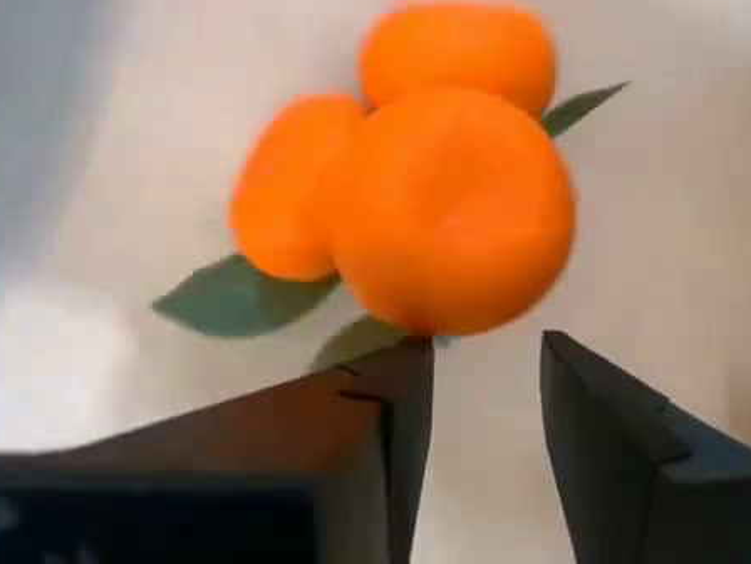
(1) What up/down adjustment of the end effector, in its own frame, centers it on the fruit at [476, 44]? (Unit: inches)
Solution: Up: 2.3 inches.
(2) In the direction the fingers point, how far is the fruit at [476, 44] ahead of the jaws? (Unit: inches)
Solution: Roughly 1.2 inches.
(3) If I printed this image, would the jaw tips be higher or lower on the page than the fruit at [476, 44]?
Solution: Lower.
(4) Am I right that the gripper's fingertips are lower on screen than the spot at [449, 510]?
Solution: No.
